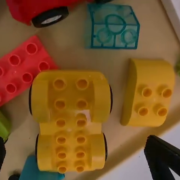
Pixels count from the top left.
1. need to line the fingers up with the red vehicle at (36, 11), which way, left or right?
left
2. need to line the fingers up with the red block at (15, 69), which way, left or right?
left
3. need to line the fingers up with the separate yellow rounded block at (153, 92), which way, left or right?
right
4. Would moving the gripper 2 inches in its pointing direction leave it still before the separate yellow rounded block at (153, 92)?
No
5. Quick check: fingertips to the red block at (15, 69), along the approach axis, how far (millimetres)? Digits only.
44
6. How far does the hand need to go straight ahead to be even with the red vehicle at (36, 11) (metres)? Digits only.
0.033
